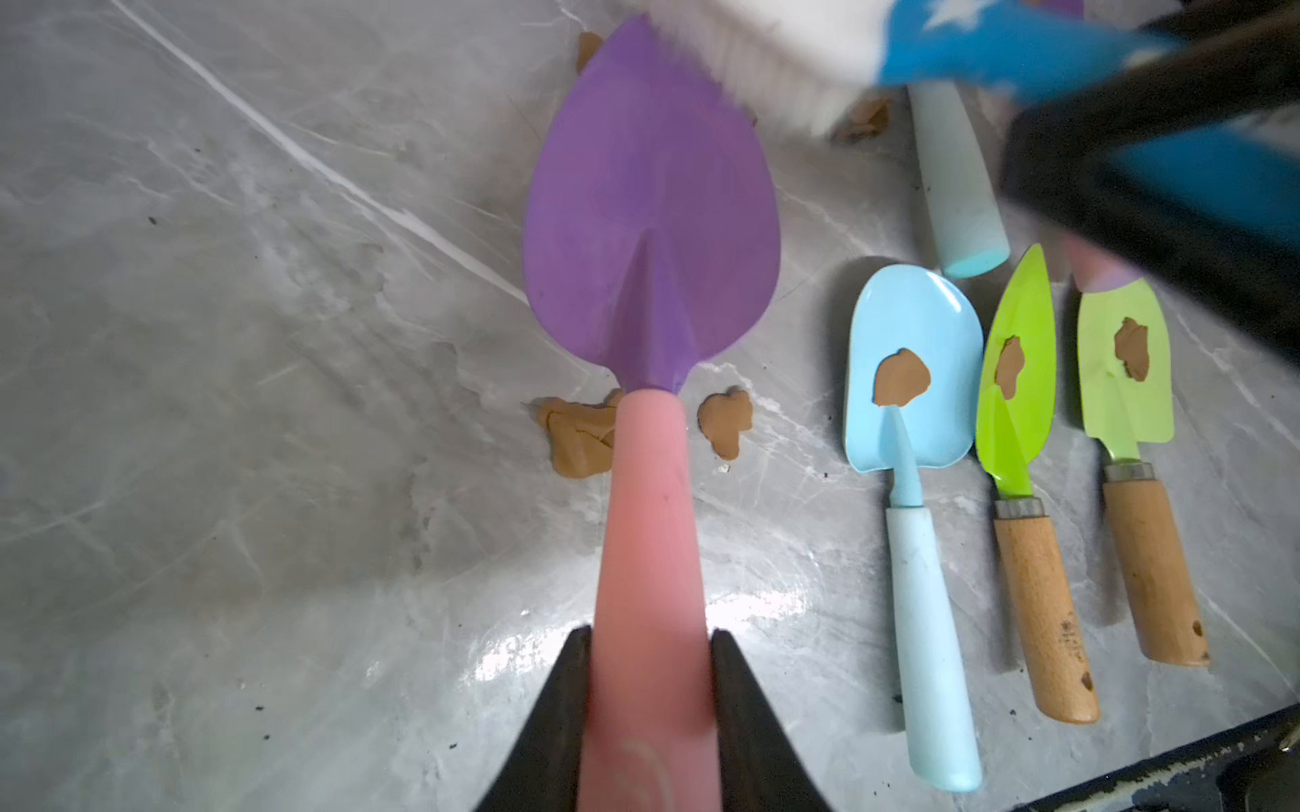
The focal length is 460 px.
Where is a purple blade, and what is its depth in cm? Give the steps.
Position in the image: (652, 229)
Edge pixels: (549, 332), (742, 112)
Size in the image = sqrt((742 - 549)^2 + (332 - 112)^2) = 293 px
Actual size: about 7.7 cm
Distance from the camera = focal length * actual size / size in the image = 460 * 7.7 / 293 = 12.1 cm
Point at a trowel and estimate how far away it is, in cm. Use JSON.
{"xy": [1017, 379], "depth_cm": 23.0}
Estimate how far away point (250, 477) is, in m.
0.151
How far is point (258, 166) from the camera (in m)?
0.156
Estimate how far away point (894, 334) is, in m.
0.209
